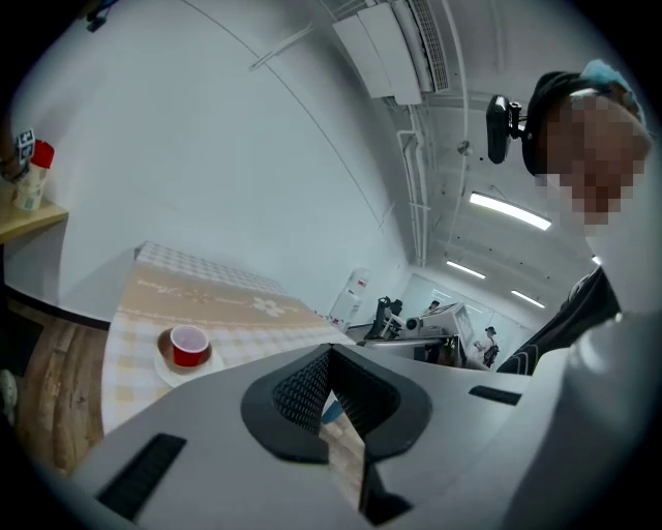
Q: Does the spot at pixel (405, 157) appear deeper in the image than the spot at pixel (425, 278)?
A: No
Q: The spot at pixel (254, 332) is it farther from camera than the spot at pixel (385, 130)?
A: No
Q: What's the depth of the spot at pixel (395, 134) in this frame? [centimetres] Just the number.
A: 178
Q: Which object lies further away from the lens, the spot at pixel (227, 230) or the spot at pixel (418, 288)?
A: spot at pixel (418, 288)
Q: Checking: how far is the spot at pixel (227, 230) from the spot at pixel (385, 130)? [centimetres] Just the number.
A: 237
